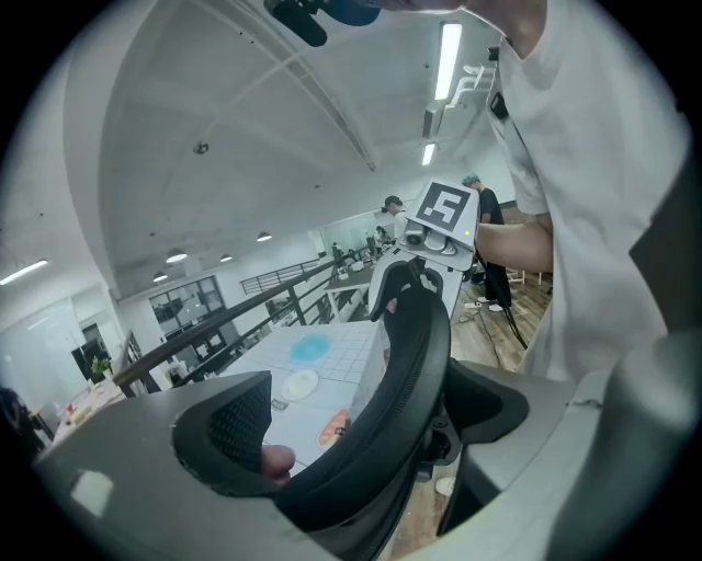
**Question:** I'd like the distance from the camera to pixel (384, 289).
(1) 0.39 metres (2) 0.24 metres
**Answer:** (2) 0.24 metres

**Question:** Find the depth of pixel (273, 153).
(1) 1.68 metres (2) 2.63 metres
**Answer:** (2) 2.63 metres

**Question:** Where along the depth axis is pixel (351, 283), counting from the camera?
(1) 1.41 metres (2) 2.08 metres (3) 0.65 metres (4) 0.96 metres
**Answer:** (2) 2.08 metres

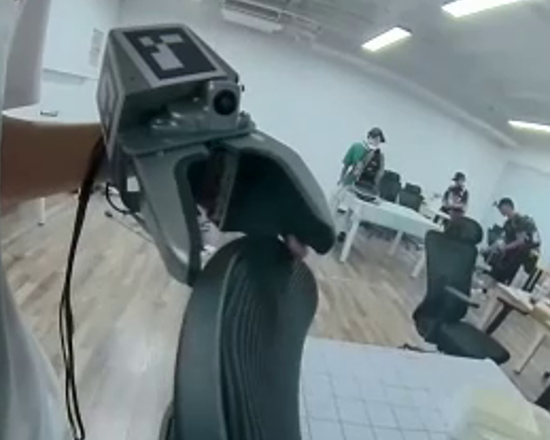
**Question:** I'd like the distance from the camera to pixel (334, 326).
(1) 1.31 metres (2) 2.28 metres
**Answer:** (2) 2.28 metres

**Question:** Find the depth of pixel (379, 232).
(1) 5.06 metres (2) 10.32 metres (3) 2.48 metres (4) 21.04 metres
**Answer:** (1) 5.06 metres

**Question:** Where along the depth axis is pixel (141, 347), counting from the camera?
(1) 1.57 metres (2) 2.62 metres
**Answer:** (1) 1.57 metres

